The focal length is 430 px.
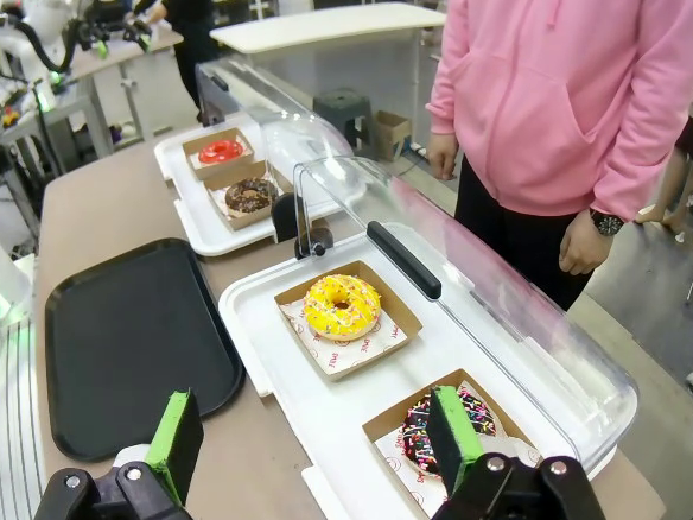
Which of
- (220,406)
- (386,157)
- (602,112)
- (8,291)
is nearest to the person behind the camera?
(220,406)

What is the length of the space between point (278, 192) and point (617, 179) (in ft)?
1.791

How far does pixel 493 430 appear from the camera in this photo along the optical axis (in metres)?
0.386

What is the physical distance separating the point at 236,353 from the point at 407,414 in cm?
22.3

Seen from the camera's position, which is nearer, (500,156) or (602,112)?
(602,112)

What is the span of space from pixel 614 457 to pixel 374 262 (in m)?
0.409

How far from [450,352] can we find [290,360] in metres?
0.191

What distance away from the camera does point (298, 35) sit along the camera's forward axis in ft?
5.612

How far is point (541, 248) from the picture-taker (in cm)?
74.9

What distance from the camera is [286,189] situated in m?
0.732

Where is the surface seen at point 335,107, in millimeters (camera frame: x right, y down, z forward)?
(-55, -765, 2064)

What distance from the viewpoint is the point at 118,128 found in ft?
8.554

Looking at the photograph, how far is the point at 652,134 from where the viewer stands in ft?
1.491

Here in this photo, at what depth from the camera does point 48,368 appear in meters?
0.488

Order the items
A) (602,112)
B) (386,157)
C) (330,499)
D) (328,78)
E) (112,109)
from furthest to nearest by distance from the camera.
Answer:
(112,109)
(386,157)
(328,78)
(602,112)
(330,499)

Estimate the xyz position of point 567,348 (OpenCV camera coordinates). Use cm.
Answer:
(19.1, 7.6, 33.2)

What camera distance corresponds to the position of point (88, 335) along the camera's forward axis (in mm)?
539

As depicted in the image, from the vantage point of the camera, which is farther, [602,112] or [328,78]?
[328,78]

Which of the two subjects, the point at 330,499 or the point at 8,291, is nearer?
the point at 330,499

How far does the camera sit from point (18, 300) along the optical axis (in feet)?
2.536

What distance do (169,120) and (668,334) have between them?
127.75 inches

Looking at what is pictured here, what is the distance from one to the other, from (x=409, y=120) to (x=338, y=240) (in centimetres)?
183.5

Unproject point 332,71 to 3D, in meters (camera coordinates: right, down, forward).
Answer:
(-0.069, -0.971, 2.074)
